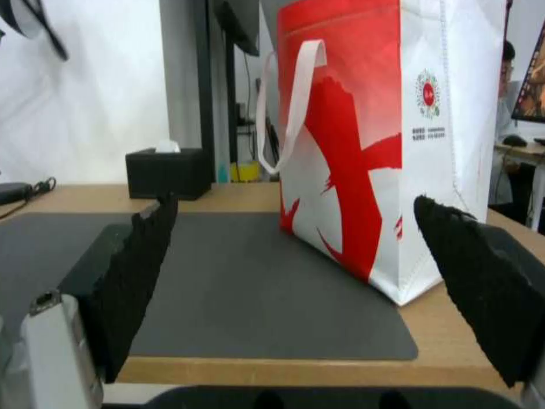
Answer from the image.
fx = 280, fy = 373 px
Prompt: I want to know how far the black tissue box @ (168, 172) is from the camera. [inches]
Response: approx. 29.5 inches

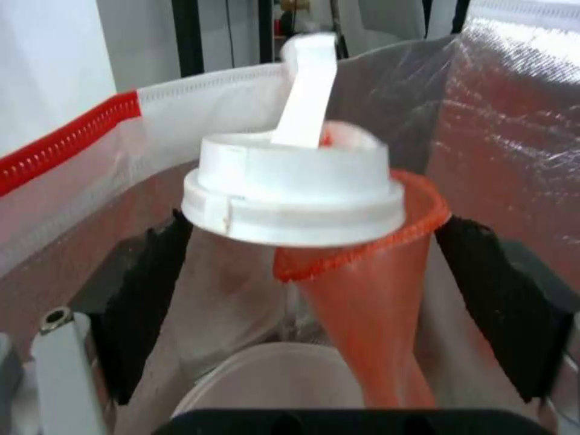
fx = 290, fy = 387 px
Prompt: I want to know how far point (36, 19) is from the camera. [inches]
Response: approx. 22.2 inches

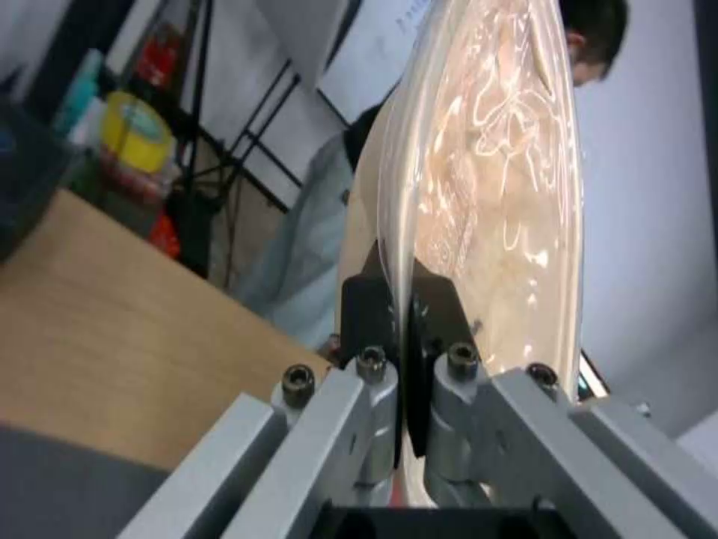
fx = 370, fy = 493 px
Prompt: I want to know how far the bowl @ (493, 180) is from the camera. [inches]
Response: approx. 6.9 inches

